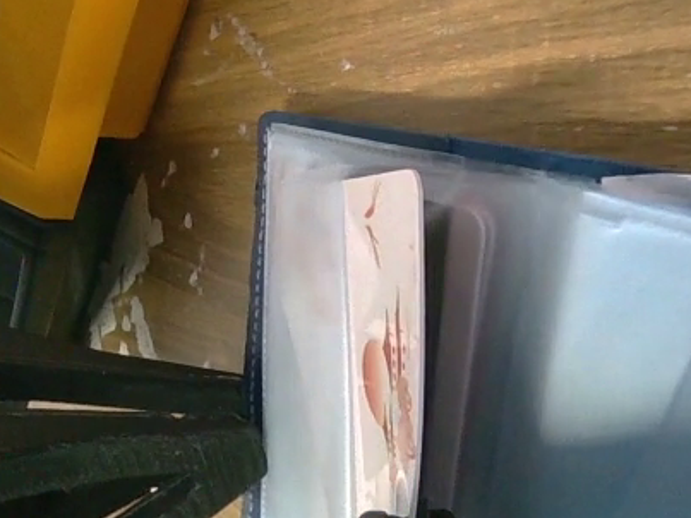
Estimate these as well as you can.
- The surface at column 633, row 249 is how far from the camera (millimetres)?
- Close to 72 millimetres.
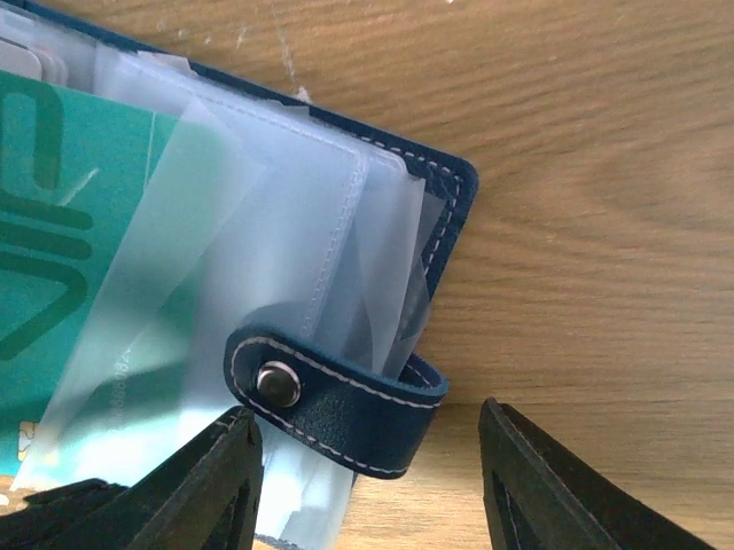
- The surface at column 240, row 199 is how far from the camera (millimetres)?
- Close to 84 millimetres.
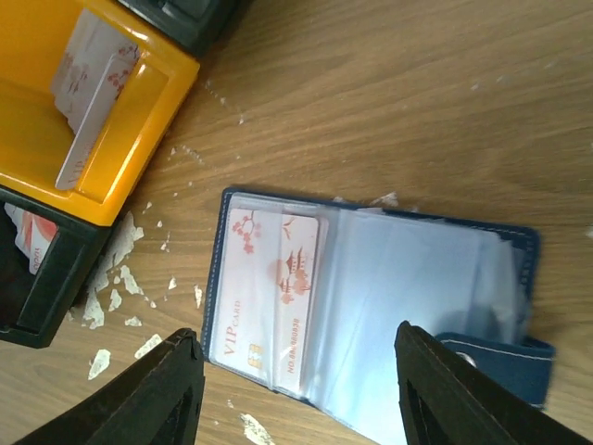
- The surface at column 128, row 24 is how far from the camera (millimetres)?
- Close to 184 millimetres.
